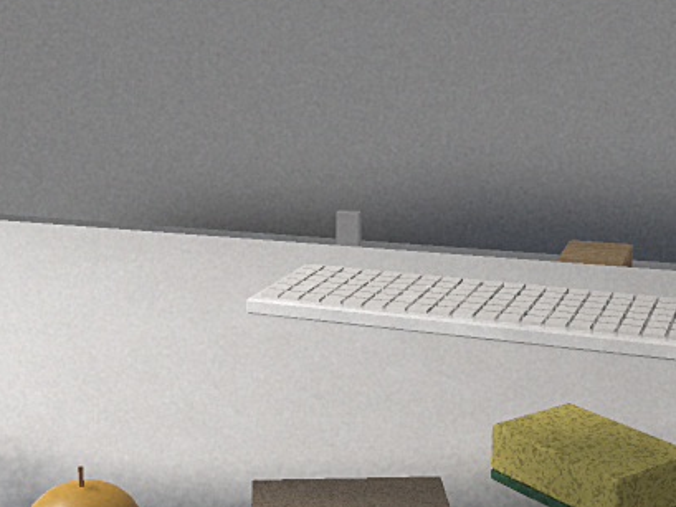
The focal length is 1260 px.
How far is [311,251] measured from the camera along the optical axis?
4.295ft

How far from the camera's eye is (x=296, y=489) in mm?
687

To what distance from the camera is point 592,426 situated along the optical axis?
73.9 centimetres

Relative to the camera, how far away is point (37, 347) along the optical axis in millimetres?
997

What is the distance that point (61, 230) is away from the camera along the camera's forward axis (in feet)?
4.620

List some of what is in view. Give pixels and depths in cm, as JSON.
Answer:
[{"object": "keyboard", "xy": [531, 314], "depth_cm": 102.7}, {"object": "sponge", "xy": [594, 469], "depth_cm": 68.0}]

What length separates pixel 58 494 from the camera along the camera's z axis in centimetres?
60.1

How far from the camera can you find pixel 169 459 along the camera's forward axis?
0.778 meters

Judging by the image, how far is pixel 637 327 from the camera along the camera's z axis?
991mm
